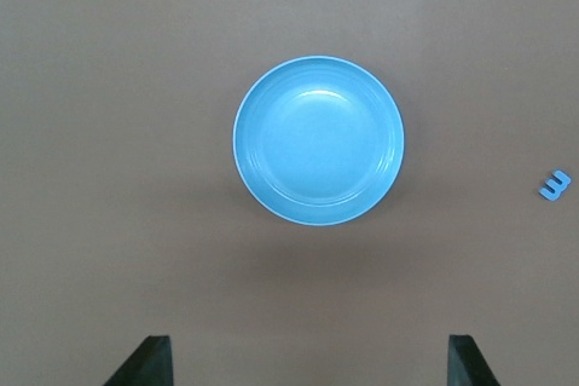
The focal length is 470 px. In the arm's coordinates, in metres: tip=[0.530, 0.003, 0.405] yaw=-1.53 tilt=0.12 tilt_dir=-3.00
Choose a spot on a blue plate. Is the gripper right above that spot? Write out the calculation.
Blue plate: pixel (319, 132)
Where the gripper would land: (327, 149)
Offset right in the picture ≈ -0.009 m
Offset up in the picture ≈ 0.020 m
Picture right, in the arm's axes = (cos(yaw), sin(yaw)) = (cos(-1.53), sin(-1.53)) = (0.041, -0.999)
Picture up, in the arm's axes = (-sin(yaw), cos(yaw)) = (0.999, 0.041)
Move = offset right × picture right + offset up × picture up = -0.009 × (0.041, -0.999) + 0.020 × (0.999, 0.041) = (0.020, 0.010) m
Goal = tip + move = (0.530, 0.003) + (0.020, 0.010) = (0.550, 0.013) m
Distance to move = √(0.020² + 0.010²) = 0.022 m
Lined up (within 0.02 m)? 0.022 ≥ 0.02, so no
